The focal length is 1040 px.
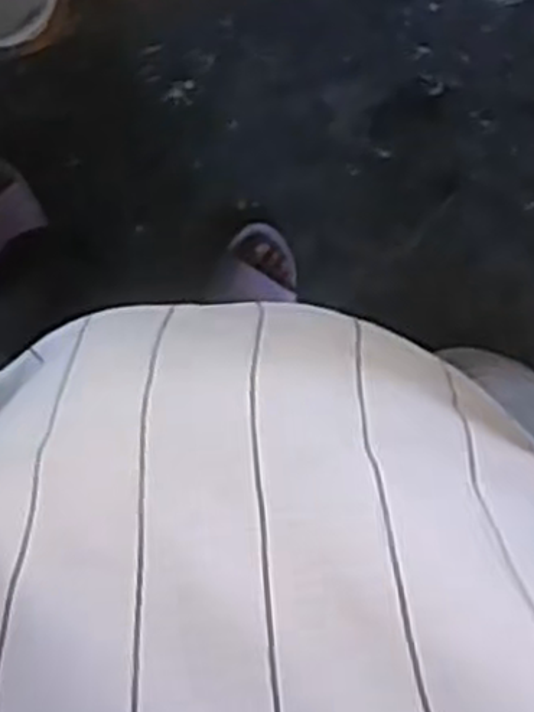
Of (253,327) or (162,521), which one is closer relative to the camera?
(162,521)

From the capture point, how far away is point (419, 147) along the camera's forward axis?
1.448 meters

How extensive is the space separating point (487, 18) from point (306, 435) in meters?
1.238

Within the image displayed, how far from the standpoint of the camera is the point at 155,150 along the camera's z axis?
140.9 cm

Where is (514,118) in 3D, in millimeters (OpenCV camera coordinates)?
(341, -330, 1452)

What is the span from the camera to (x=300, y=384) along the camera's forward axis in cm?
34.0

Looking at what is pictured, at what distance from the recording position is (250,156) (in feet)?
4.750

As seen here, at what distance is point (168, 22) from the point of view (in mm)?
1357

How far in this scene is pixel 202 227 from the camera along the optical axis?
1.422m

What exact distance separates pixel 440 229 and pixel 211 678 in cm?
127.2

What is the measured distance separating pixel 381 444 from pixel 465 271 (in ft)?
3.913

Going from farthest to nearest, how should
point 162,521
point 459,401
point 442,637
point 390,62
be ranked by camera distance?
point 390,62 > point 459,401 > point 162,521 > point 442,637

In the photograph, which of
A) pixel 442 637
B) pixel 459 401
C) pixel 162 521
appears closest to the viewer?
pixel 442 637

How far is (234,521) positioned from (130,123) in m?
1.163

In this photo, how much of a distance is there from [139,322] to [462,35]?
3.751 feet

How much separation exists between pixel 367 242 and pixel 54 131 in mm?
464

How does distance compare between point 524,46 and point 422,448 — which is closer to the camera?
point 422,448

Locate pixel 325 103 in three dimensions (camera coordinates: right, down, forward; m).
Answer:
(0.083, -0.353, 1.433)

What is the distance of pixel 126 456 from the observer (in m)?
0.315

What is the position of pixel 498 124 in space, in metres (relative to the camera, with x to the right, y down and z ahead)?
(0.318, -0.321, 1.448)

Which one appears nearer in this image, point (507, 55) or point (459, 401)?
point (459, 401)

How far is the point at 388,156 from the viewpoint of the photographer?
145.2 centimetres

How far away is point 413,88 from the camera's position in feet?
4.679
